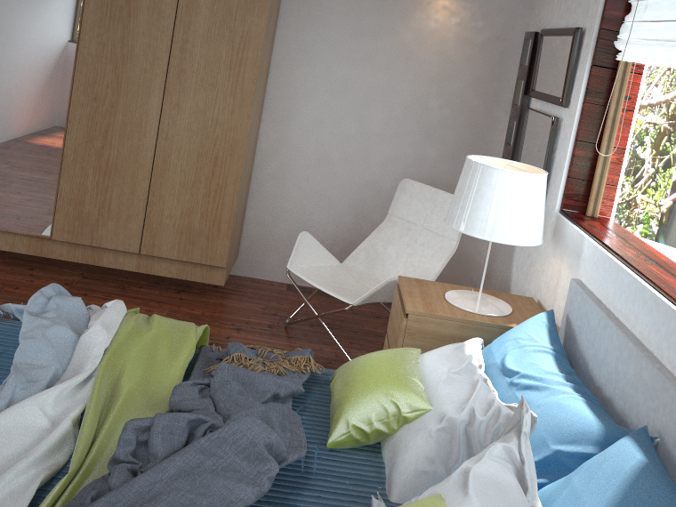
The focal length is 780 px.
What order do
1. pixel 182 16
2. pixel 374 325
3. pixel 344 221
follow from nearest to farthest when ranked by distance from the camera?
pixel 182 16 → pixel 374 325 → pixel 344 221

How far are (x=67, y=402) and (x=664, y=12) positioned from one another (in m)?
2.40

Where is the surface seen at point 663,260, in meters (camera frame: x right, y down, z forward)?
(1.09, 0.02, 2.59)

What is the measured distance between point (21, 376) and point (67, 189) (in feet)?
5.86

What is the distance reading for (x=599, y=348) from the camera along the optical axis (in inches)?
102

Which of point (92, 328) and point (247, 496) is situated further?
point (92, 328)

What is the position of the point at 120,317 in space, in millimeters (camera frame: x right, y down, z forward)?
(-745, 210, 2783)

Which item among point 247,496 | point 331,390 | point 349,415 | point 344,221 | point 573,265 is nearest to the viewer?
point 247,496

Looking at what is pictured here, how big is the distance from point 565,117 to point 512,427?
179 centimetres

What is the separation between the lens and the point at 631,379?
2.32 metres

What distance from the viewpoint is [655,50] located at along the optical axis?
107 inches

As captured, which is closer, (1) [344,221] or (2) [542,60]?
(2) [542,60]

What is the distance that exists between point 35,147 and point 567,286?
2.62 m

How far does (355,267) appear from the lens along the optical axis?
4143mm

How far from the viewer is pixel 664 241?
259cm

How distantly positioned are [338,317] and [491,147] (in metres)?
1.31

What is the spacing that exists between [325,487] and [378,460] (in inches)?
9.1

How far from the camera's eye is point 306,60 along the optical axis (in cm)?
433

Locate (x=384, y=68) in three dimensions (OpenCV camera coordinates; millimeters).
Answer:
(265, -1052, 4344)

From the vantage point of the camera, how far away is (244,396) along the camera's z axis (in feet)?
7.61

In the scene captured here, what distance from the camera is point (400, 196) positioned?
13.7ft

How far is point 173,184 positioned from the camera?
3927 mm

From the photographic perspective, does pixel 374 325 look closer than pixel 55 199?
No
